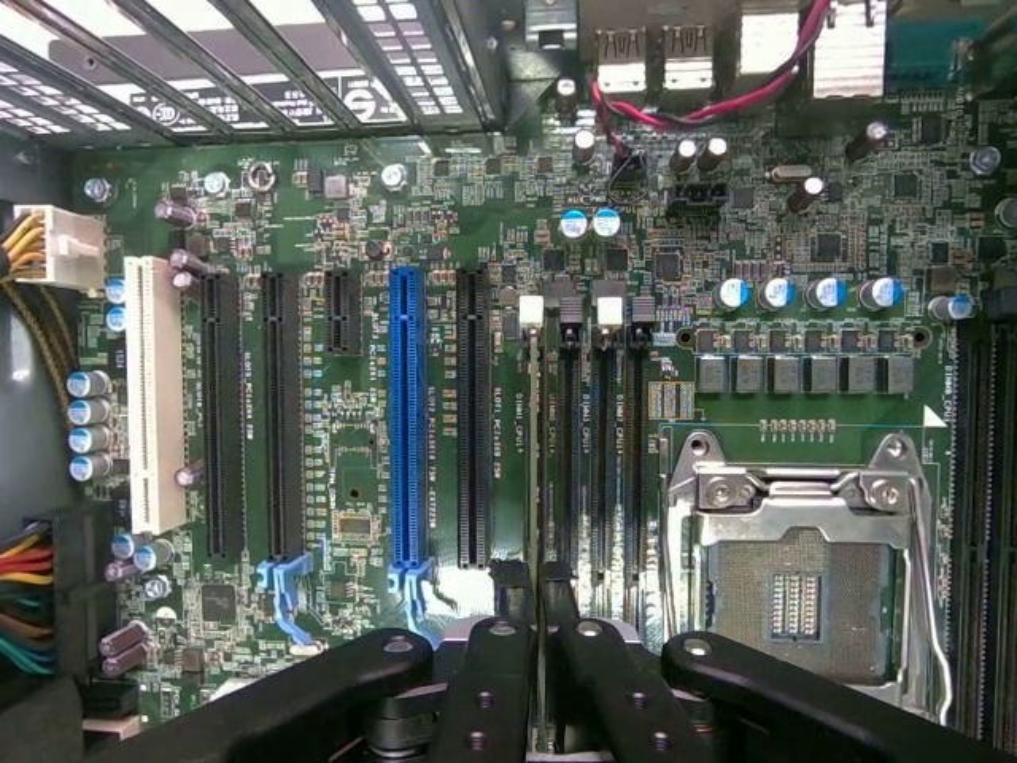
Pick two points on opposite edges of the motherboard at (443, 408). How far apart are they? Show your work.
Real span: about 26.5 cm
Edge pixels: (110, 411), (954, 404)
Span in the image = sqrt((954 - 110)^2 + (411 - 404)^2) = 844 px
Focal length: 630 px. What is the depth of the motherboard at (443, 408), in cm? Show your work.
Depth = focal length * real span / span in the image = 630 * 26.5 / 844 = 19.8 cm
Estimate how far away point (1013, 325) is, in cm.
16.9
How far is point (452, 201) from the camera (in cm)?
19.4
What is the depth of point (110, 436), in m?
0.208
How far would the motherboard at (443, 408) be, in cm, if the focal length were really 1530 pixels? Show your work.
Depth = focal length * real span / span in the image = 1530 * 26.5 / 844 = 48.0 cm
